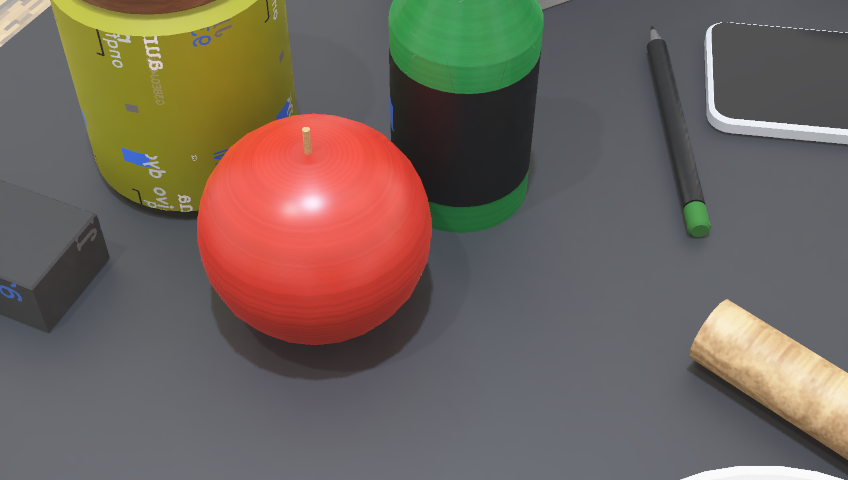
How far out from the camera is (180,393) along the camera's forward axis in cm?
41.6

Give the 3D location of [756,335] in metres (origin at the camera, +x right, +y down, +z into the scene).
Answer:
(0.113, 0.033, 0.402)

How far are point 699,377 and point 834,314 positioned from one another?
0.062 meters

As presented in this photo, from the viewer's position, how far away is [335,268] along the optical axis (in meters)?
0.379

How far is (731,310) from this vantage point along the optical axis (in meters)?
0.409

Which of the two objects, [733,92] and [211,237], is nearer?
[211,237]

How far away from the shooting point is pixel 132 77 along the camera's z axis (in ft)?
1.359

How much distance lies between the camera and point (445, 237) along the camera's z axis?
465 mm

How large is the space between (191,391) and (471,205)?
0.126 meters

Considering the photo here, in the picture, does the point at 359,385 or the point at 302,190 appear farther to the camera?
the point at 359,385

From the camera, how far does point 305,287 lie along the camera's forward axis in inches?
14.97

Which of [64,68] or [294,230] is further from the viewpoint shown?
[64,68]

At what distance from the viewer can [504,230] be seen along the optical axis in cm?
46.7

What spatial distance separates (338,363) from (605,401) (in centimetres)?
9.6

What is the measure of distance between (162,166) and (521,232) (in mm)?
141

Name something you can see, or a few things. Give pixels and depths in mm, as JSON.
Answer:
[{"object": "pen", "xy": [678, 137], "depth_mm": 490}]

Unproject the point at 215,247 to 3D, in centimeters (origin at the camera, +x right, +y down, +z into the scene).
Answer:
(-6.9, 0.2, 39.0)

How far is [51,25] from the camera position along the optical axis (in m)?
0.551
